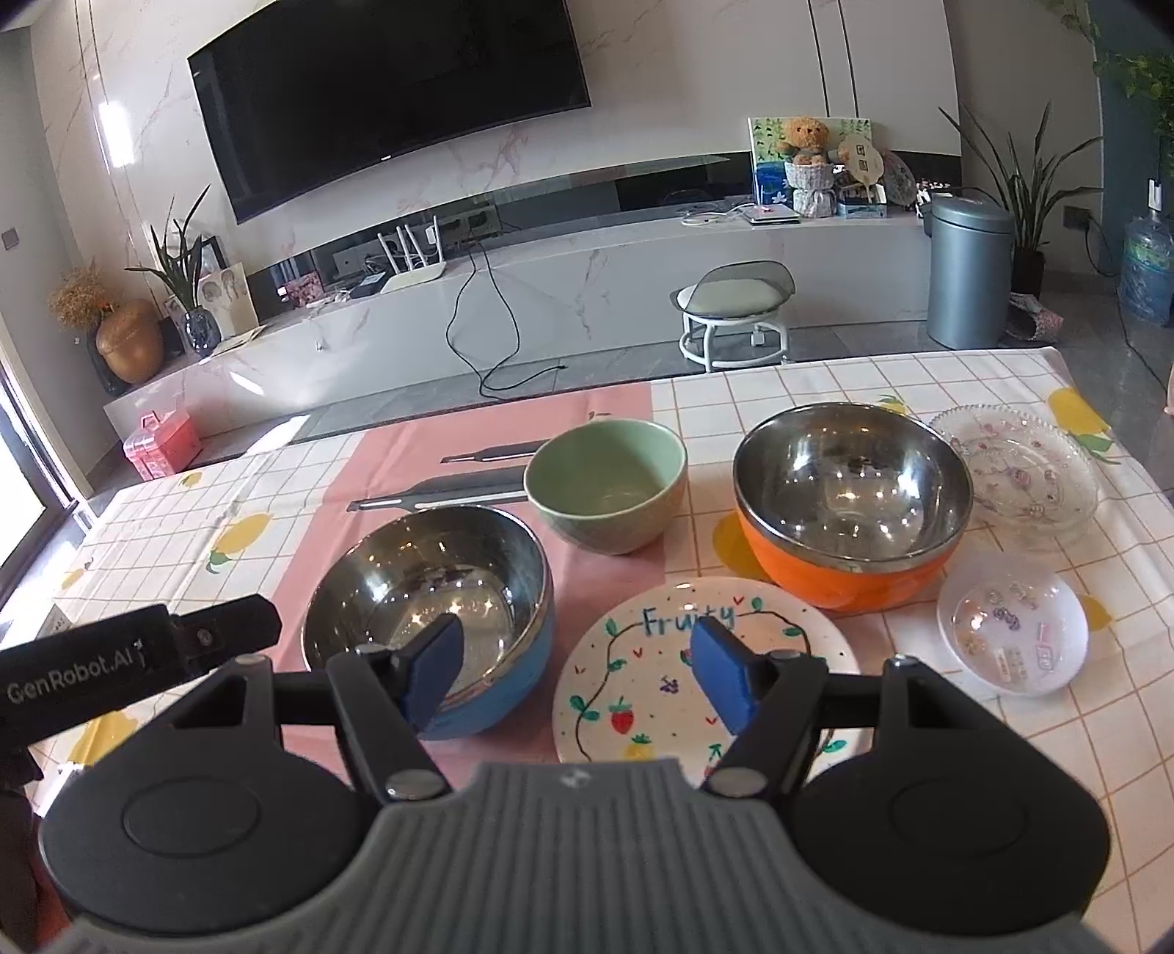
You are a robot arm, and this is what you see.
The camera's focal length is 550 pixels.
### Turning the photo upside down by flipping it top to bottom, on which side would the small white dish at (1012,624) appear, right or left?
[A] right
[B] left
[A]

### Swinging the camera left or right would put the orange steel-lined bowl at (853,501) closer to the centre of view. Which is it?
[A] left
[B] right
[B]

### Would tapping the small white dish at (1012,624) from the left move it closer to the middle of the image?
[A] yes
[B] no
[B]

